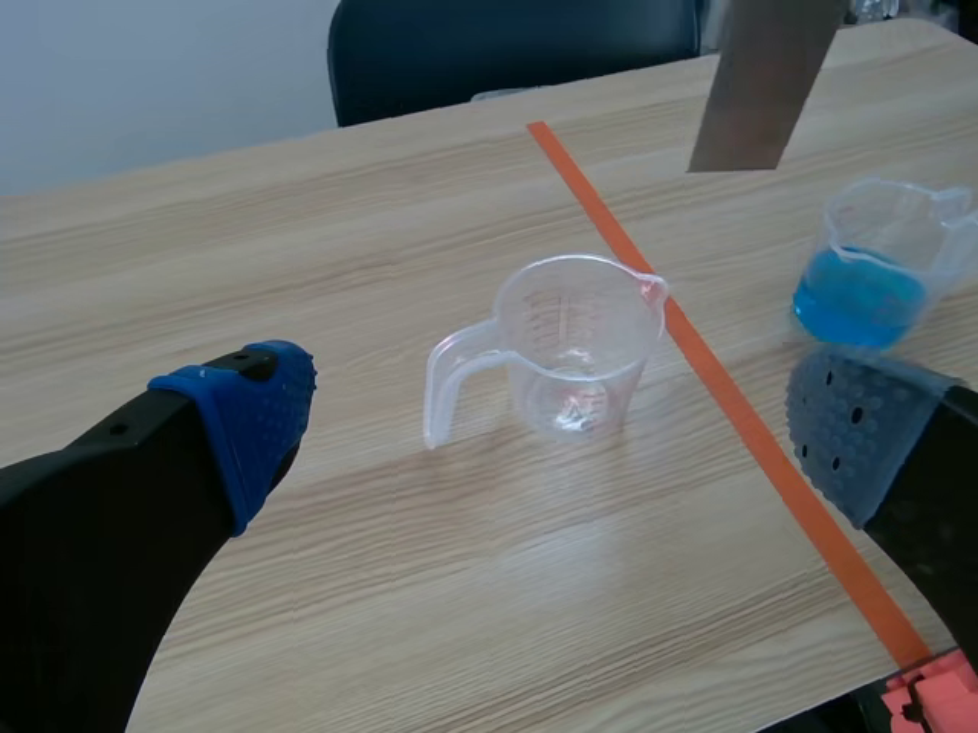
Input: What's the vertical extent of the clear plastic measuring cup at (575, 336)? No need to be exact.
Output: ~86 millimetres
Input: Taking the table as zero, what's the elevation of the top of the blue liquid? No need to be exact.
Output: ~78 millimetres
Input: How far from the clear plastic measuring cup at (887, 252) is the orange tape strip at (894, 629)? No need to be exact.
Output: ~254 millimetres
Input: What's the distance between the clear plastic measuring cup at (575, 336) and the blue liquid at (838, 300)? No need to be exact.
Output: ~167 millimetres
